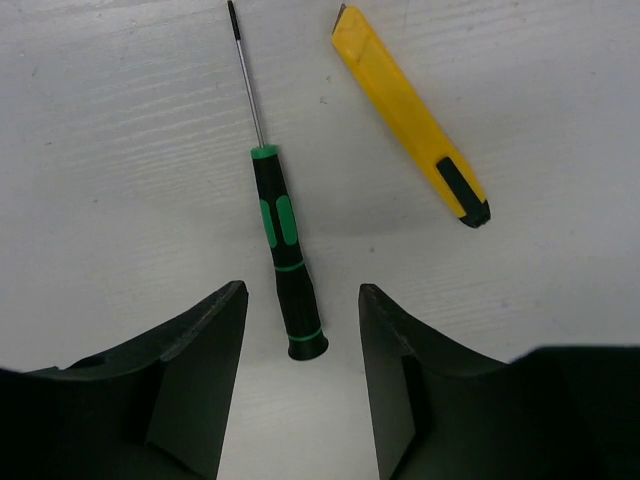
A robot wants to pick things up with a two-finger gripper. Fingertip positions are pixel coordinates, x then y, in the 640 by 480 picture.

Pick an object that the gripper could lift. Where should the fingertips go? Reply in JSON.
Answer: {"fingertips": [[247, 263], [331, 249]]}

